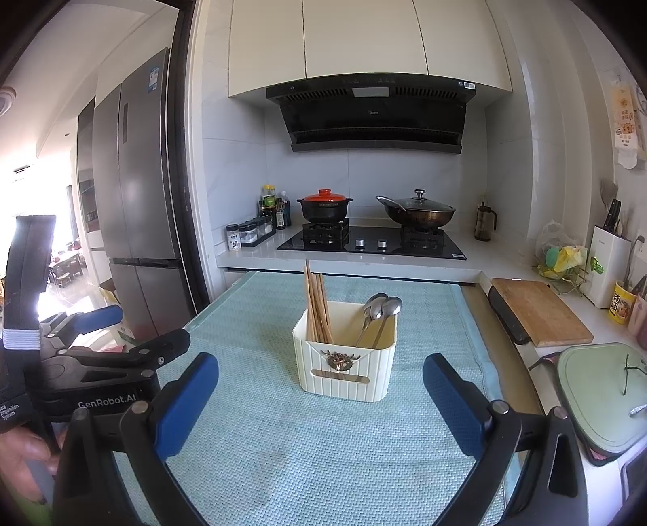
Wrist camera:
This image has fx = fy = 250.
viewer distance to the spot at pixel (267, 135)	1.269 m
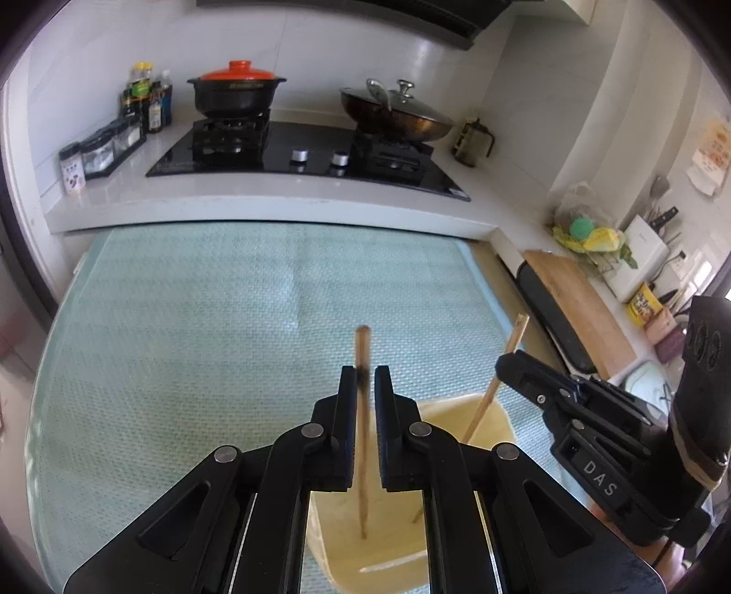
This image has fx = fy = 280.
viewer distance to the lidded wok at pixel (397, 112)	0.518 m
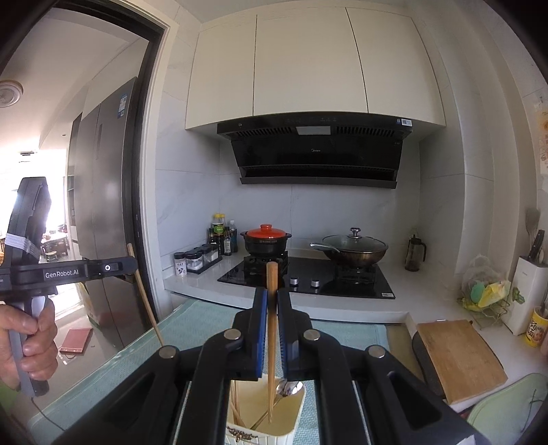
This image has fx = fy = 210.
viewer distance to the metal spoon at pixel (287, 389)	0.303 m
